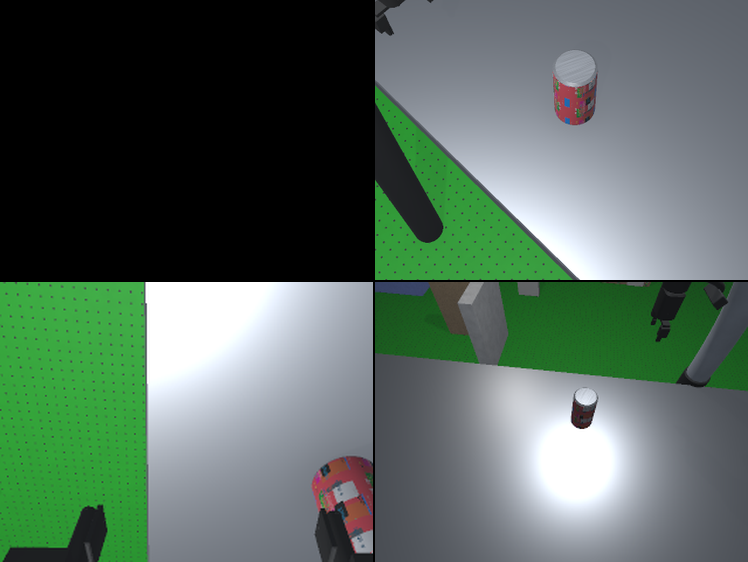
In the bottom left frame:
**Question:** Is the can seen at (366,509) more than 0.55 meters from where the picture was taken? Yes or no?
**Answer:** no

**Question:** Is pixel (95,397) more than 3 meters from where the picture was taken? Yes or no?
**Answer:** no

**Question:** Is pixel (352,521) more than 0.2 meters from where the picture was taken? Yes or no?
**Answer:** yes

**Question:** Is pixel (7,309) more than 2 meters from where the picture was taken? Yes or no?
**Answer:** no

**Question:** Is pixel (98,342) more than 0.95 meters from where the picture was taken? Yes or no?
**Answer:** yes

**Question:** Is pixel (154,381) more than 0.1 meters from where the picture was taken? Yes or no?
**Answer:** yes

